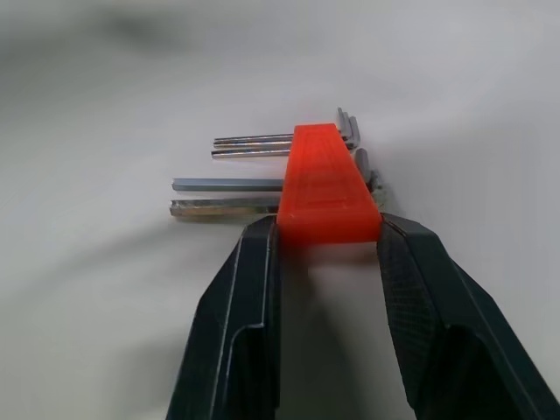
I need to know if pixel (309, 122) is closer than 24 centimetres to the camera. Yep
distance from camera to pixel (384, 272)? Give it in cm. 9.0 centimetres
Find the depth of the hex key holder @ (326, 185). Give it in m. 0.101 metres
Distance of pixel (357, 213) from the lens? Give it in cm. 9.2 centimetres
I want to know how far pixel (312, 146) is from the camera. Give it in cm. 11.8 centimetres
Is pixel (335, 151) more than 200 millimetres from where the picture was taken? Nope
